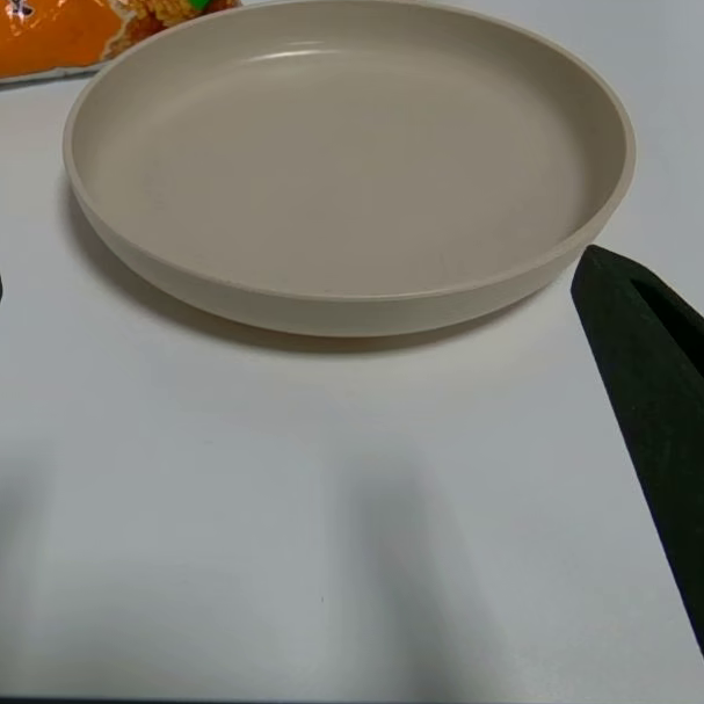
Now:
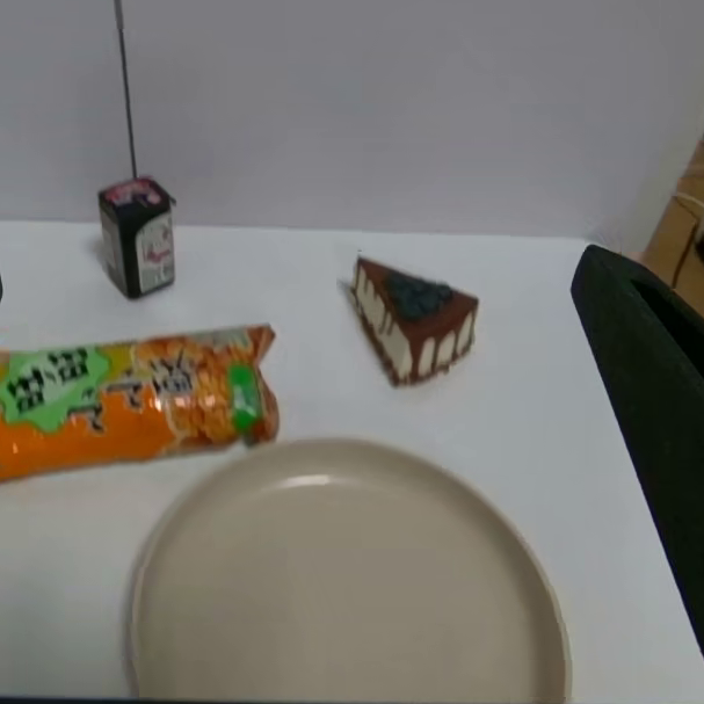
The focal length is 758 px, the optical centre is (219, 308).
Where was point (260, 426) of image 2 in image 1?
[221, 1]
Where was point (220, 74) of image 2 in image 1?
out of view
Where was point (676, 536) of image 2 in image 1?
on the gripper
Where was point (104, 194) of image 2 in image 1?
out of view
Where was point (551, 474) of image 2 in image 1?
[574, 48]
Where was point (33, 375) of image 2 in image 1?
out of view
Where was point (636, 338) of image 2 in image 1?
on the gripper
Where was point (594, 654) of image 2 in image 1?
[652, 165]
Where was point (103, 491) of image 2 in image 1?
[41, 103]
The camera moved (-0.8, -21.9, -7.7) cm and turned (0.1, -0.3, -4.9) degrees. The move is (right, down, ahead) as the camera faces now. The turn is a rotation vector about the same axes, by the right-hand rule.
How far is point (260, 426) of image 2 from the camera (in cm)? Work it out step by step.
Match in image 1: (221, 1)
Lens distortion: small
With the camera's turn undone = (221, 1) rotated by (-0.1, 0.3, 4.9) degrees = (251, 4)
Disparity in y = 4 - 426 = -422 px
Pixels from centre = 4 - 308 = -304 px
Depth = (focal length * move down - pixels from centre * move ahead) / disparity = (758 * (-21.9) - (-304) * (-7.7)) / (-422) = (-16600.2 - 2340.8) / (-422) = -18941 / (-422) = 44.9 cm
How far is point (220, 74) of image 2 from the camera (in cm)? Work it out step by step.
Match in image 1: out of view, so can't triangulate
Estimated depth ≈ 54.9 cm
